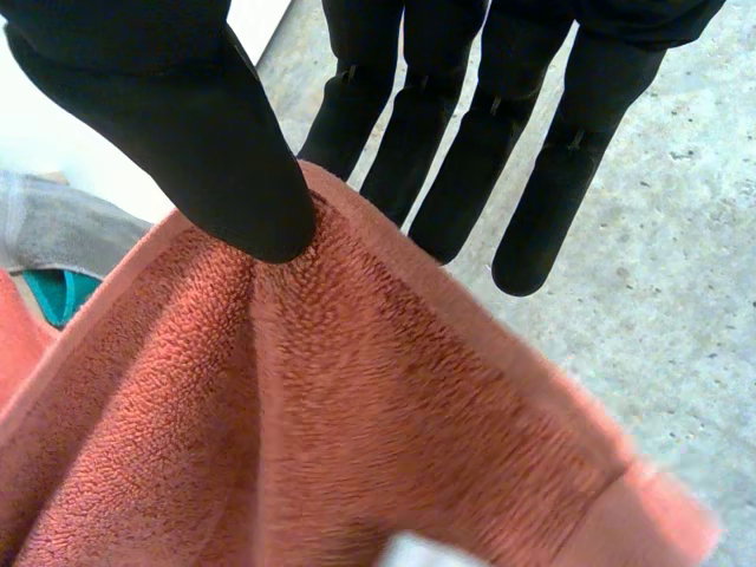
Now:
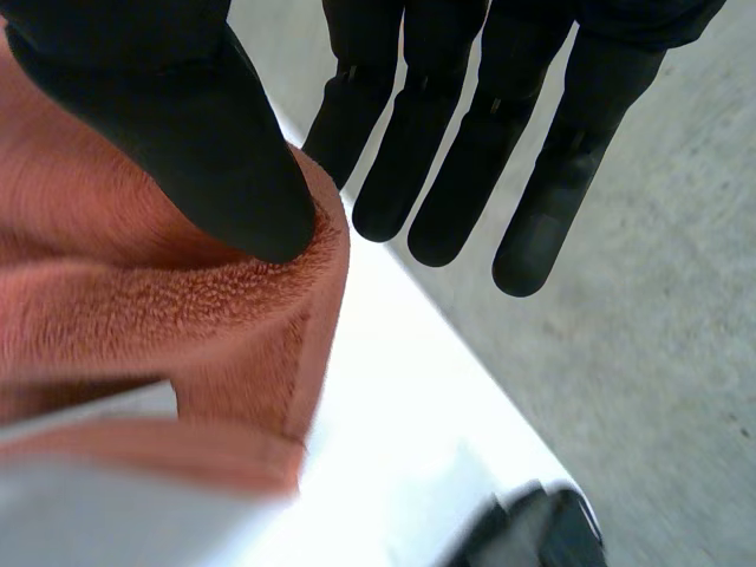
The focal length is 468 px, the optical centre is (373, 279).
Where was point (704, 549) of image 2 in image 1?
out of view
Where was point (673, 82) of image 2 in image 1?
[663, 301]
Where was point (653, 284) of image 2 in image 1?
[729, 497]
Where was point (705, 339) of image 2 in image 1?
out of view
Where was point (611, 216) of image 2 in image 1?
[655, 430]
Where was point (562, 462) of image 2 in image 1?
out of view
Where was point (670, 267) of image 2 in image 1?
[739, 476]
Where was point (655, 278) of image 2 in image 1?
[727, 490]
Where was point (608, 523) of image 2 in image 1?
out of view
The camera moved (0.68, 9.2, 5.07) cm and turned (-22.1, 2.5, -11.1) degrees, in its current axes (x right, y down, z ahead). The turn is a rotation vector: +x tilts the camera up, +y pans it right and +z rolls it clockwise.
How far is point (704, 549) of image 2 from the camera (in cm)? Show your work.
Match in image 1: out of view, so can't triangulate
Estimated depth ≈ 56.2 cm
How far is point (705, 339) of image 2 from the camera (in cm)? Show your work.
Match in image 1: out of view, so can't triangulate
Estimated depth ≈ 52.4 cm
